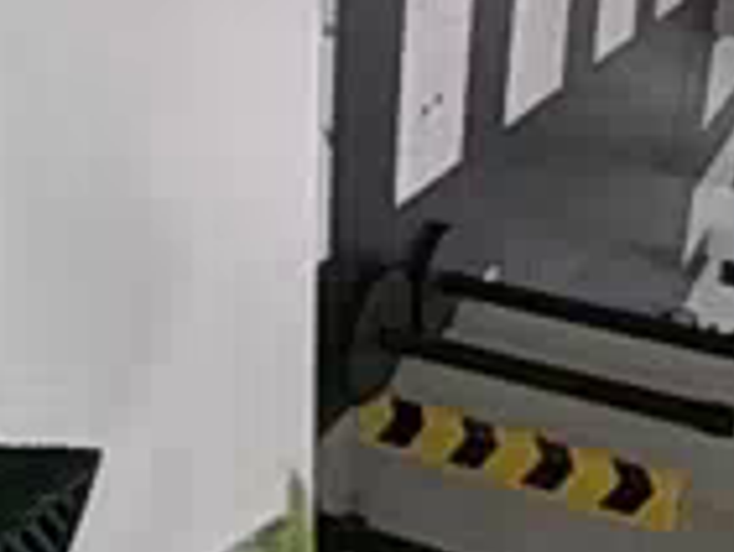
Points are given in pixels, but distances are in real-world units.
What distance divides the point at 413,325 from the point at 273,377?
2275 mm

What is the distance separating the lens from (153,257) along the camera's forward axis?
0.588 m

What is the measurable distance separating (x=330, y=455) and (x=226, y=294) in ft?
6.955

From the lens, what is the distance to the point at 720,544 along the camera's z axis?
2.506 metres

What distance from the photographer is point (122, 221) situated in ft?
1.828

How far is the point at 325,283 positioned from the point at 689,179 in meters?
4.713

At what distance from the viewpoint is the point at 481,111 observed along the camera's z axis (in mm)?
3134

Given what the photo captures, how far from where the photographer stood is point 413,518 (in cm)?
287.4

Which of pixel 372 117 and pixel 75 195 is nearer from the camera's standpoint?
pixel 75 195

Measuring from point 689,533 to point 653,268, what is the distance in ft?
12.622

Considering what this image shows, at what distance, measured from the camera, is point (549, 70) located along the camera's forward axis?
11.808ft

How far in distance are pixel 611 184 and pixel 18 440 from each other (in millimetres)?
4455

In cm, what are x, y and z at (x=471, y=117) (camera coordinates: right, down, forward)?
(29.2, -44.1, 308.7)

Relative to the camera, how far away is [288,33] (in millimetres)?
648

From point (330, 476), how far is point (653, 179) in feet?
11.289

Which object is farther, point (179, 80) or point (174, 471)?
point (174, 471)

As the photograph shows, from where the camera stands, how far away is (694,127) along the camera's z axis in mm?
6444

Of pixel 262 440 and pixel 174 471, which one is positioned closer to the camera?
pixel 174 471

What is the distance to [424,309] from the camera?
303.2cm

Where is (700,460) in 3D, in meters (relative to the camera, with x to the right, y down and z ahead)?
(0.795, 0.438, 2.667)

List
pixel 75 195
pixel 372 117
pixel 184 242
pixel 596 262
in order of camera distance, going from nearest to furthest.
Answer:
pixel 75 195 < pixel 184 242 < pixel 372 117 < pixel 596 262

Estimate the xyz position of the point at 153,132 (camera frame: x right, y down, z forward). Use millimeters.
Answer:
(-102, -71, 561)

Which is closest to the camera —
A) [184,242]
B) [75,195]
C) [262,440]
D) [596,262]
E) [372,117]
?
[75,195]
